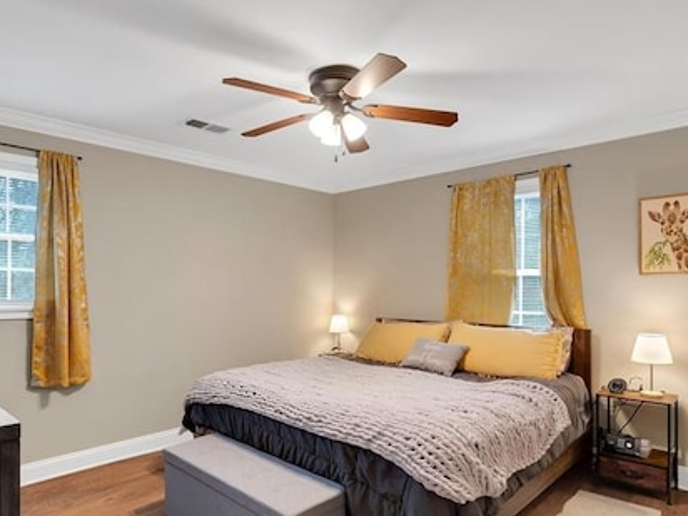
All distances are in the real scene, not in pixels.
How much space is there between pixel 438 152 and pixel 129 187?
2639 mm

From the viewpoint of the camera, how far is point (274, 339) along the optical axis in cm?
498

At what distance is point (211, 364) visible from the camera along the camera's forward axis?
174 inches

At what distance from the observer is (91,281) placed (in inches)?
143

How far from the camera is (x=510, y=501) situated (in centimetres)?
256

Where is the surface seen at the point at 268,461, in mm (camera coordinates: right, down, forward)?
(-417, 1112, 2572)

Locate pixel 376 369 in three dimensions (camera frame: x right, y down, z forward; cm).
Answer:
(25, 89, 382)

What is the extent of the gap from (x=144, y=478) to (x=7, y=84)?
2715mm

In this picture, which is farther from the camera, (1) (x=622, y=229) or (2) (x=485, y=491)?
(1) (x=622, y=229)

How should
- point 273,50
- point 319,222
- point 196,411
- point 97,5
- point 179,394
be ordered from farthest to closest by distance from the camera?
point 319,222 > point 179,394 > point 196,411 > point 273,50 > point 97,5

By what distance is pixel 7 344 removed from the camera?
10.6 ft

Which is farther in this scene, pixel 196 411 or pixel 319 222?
pixel 319 222

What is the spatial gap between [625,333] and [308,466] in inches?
102

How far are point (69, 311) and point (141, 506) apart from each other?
1.47 metres

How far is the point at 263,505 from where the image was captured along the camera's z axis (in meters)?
2.13

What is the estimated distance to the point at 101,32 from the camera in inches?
91.2

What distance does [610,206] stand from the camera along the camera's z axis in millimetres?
3805

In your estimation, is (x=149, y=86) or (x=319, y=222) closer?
(x=149, y=86)

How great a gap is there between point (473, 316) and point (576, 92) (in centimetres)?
199

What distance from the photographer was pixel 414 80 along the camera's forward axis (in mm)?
2892

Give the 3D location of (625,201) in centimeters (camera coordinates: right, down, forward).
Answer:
(205, -40, 374)

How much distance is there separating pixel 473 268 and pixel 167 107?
2.83 metres

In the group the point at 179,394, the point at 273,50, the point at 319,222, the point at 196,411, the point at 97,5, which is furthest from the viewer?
the point at 319,222
